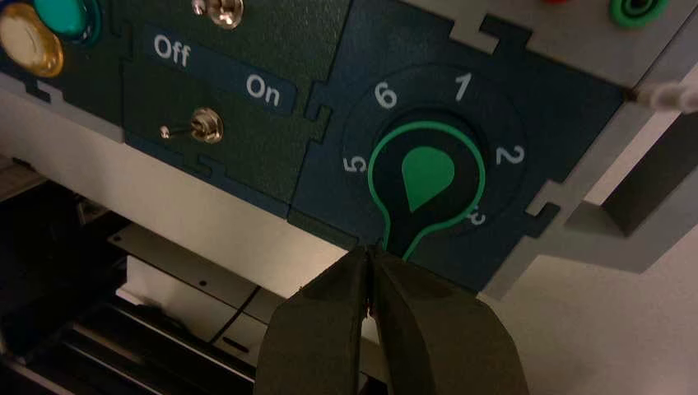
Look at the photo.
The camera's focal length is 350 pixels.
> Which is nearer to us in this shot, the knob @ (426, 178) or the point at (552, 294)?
Between the knob @ (426, 178) and the point at (552, 294), the one that comes first in depth is the knob @ (426, 178).
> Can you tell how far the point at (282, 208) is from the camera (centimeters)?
From where the picture was taken, the point at (282, 208) is about 17.4cm away.
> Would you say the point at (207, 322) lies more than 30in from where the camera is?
nope
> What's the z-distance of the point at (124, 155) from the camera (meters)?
The point at (124, 155) lies at roughly 0.305m from the camera.
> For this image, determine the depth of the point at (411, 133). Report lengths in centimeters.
In camera coordinates, the point at (411, 133) has a depth of 11.9cm.
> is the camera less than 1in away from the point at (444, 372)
nope
